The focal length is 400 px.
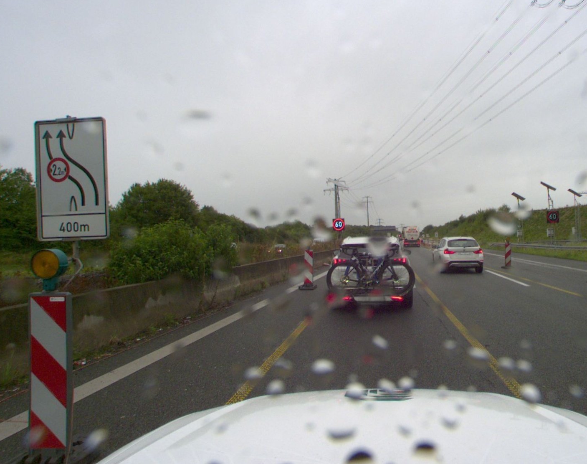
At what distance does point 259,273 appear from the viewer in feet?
43.4

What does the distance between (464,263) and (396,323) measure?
921 cm

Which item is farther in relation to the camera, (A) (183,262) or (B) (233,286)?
(B) (233,286)

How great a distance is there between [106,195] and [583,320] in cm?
854

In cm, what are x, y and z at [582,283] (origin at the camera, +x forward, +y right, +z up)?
(1108, 894, -158)

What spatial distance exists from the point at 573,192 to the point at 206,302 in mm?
45378

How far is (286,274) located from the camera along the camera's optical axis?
15.5 m

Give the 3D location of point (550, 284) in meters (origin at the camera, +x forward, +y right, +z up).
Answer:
(11.25, 7.97, -1.60)

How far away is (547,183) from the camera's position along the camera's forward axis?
3287 centimetres

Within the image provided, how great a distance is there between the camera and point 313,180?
41.2 ft

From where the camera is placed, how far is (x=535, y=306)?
7742mm

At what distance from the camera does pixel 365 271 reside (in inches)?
305

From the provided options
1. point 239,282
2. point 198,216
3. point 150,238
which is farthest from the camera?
point 198,216

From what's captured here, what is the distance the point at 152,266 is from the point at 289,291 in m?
4.78

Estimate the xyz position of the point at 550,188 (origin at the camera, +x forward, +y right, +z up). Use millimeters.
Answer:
(33849, 23839, 3981)

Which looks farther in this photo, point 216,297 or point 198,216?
point 198,216

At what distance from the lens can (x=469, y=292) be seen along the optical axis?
33.9 feet

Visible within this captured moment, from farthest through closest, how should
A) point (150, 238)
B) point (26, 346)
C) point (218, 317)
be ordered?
point (150, 238) → point (218, 317) → point (26, 346)

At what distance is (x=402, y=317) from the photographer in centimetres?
725

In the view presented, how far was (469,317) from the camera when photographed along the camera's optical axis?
697 centimetres

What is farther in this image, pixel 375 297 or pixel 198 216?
pixel 198 216

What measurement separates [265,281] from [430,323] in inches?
277

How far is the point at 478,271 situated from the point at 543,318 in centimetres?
1001
